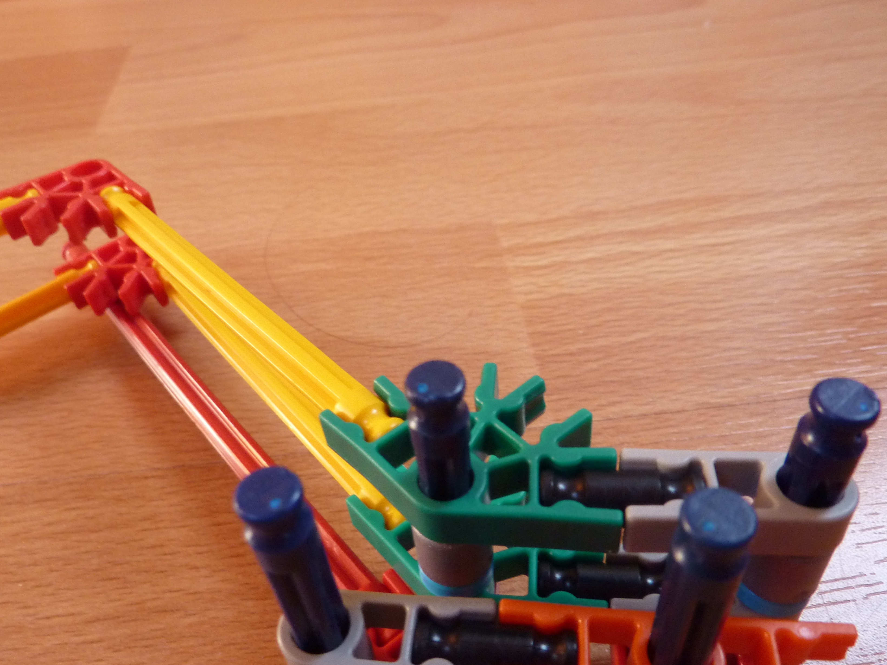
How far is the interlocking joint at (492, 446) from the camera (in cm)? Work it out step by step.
Edge pixels: (326, 441), (617, 458)
True size ≈ 3.5 cm
Apparent size = √((617 − 326)² + (458 − 441)²) = 291 px
Focal length ≈ 710 px
Depth = focal length × true size ÷ apparent size = 710 × 3.5 ÷ 291 = 8.5 cm
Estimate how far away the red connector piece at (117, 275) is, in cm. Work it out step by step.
Edge pixels: (71, 298), (151, 259)
True size ≈ 1.9 cm
Apparent size = √((151 − 71)² + (298 − 259)²) = 89 px
Depth = focal length × true size ÷ apparent size = 710 × 1.9 ÷ 89 = 15.2 cm
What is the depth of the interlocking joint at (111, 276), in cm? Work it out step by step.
Edge pixels: (70, 297), (151, 260)
True size ≈ 1.9 cm
Apparent size = √((151 − 70)² + (297 − 260)²) = 89 px
Depth = focal length × true size ÷ apparent size = 710 × 1.9 ÷ 89 = 15.2 cm
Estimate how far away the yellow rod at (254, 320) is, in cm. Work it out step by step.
Edge pixels: (103, 198), (388, 431)
True size ≈ 5.9 cm
Apparent size = √((388 − 103)² + (431 − 198)²) = 368 px
Depth = focal length × true size ÷ apparent size = 710 × 5.9 ÷ 368 = 11.4 cm
